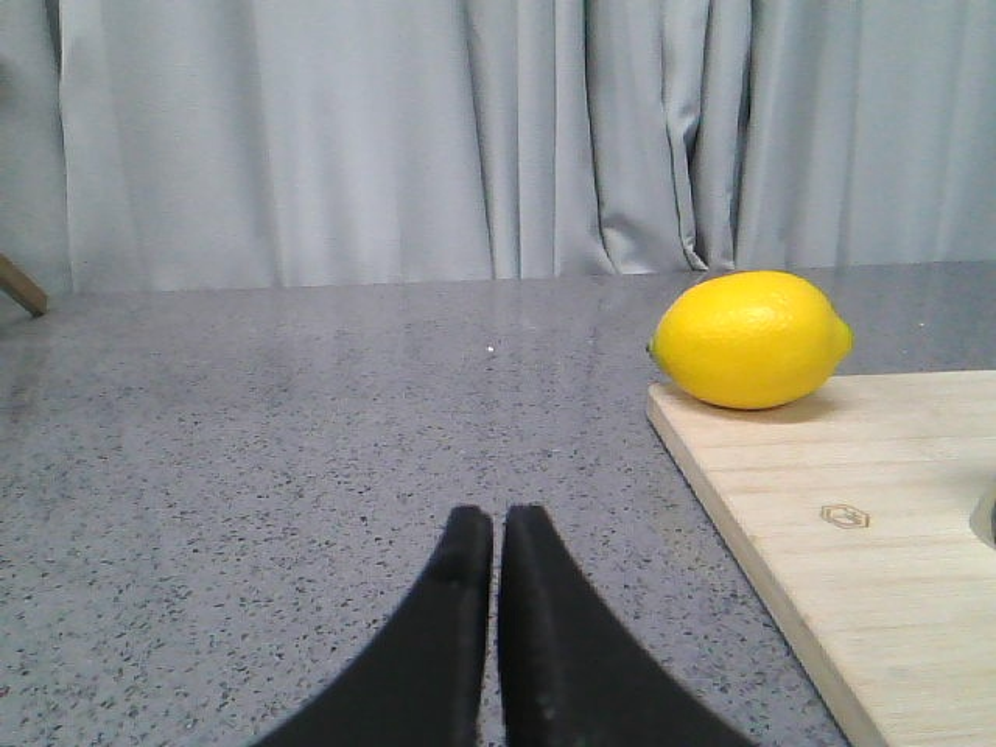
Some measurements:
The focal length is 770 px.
Let's figure out how wide the lemon at pixel (750, 341) is. Report lengths in centimeters. If it isn't there, say 'unknown'.
7.5cm
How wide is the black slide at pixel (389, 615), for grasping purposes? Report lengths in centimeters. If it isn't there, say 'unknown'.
unknown
